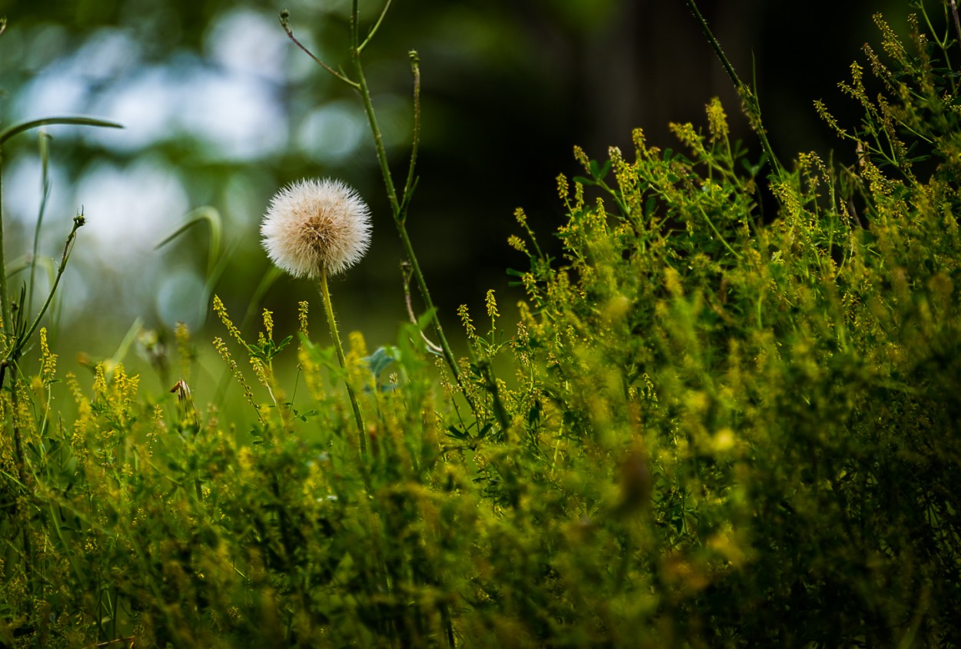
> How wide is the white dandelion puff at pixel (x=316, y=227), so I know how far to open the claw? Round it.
Around 5 centimeters across.
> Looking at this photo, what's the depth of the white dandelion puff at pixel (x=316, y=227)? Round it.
Estimated at 63 centimeters.
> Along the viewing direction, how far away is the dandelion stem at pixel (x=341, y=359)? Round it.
That's 59 centimeters.
